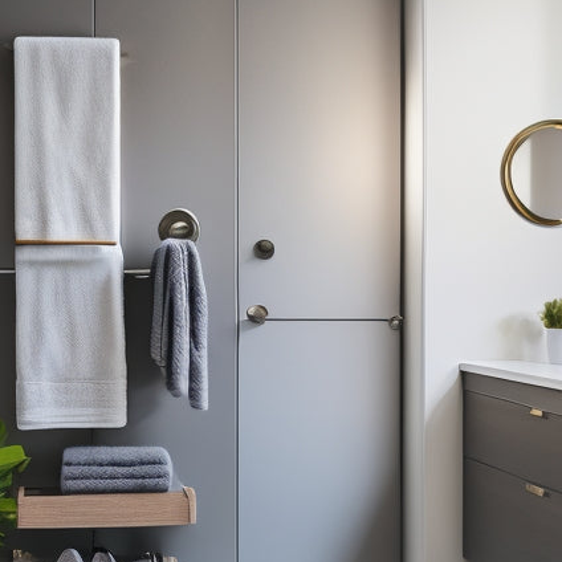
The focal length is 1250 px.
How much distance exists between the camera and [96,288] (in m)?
3.56

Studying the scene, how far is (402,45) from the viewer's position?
3.78 meters

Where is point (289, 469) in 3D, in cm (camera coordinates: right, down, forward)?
(3, 56, 372)

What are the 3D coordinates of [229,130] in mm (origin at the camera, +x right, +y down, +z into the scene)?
(-150, -446, 3717)

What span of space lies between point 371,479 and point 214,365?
0.58 metres

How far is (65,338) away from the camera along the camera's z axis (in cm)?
356

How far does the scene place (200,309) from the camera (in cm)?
354

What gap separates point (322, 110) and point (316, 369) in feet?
2.54

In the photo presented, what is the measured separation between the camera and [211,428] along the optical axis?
3.71m

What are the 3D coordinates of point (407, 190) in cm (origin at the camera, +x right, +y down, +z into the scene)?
(38, -27, 373)

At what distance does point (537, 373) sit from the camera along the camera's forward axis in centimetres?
314

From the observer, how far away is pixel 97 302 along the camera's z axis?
356 centimetres

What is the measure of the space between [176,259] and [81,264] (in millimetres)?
275

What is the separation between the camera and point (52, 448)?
3695 mm

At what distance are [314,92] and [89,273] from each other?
2.81 ft

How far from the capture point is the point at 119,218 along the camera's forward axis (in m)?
3.66

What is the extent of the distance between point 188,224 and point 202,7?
64 cm

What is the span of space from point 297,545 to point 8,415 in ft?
3.03
